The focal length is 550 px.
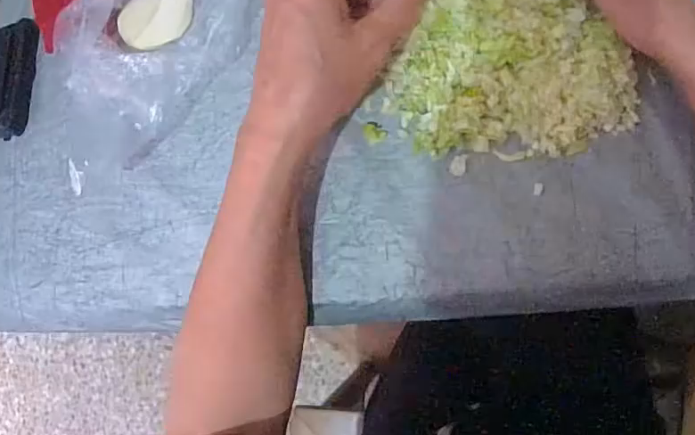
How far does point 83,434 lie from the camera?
119.5 centimetres

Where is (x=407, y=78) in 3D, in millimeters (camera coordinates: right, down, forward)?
(39, -93, 355)

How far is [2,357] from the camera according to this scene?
1.234 m

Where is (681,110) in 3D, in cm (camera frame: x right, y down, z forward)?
(23.5, -7.9, 33.1)

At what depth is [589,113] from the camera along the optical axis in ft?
1.083

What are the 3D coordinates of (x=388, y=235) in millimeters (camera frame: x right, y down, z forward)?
(27, 12, 360)

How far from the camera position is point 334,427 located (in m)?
0.652

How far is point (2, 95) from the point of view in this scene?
41.4 centimetres

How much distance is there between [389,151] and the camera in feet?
1.194

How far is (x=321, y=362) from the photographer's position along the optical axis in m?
1.084

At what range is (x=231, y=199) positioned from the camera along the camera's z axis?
0.302m

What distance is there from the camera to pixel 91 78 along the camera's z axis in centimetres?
36.0
